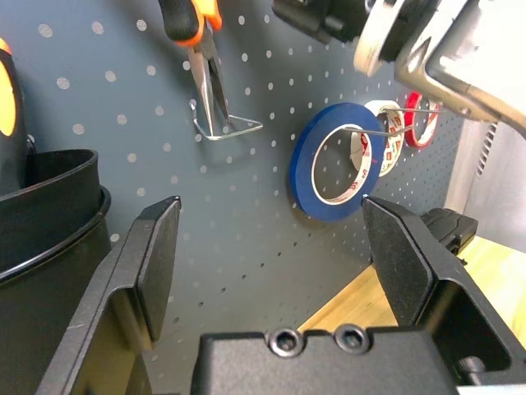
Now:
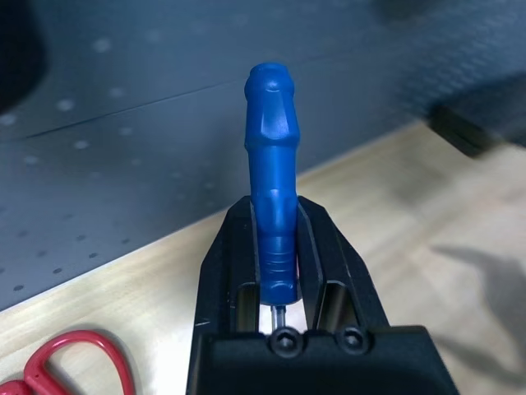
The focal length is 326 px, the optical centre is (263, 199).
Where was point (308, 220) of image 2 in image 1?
on the gripper
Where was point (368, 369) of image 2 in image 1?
on the gripper
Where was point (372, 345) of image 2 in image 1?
on the gripper
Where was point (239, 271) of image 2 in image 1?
on the gripper
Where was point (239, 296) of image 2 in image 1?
on the gripper
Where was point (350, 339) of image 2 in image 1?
on the gripper
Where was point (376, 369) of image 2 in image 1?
on the gripper
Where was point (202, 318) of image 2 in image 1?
on the gripper
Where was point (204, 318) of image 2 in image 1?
on the gripper
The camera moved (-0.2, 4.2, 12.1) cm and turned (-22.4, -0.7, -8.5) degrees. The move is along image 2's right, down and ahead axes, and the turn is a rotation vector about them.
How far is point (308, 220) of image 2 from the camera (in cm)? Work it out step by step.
In image 1: it moves with the camera, so can't triangulate
Estimated depth ≈ 10.7 cm
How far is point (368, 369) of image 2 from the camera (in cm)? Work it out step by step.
In image 1: it moves with the camera, so can't triangulate
Estimated depth ≈ 5.8 cm
